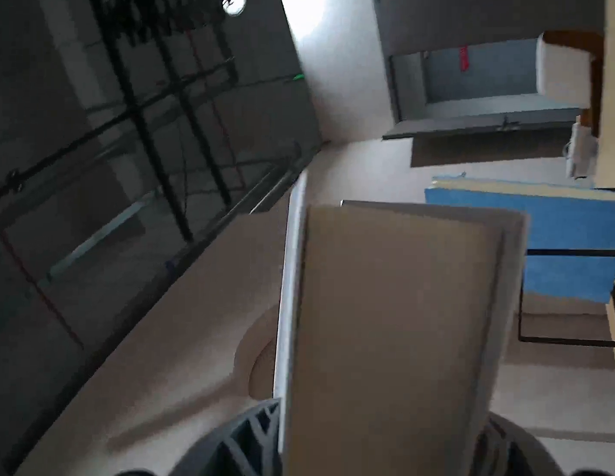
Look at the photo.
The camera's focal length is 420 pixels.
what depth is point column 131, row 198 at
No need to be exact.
about 4.5 m
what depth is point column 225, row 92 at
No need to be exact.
about 5.2 m
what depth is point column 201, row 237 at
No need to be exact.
about 3.2 m
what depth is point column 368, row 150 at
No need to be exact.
about 4.5 m
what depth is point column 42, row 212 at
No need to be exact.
about 3.7 m
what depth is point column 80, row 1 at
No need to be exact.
about 3.6 m
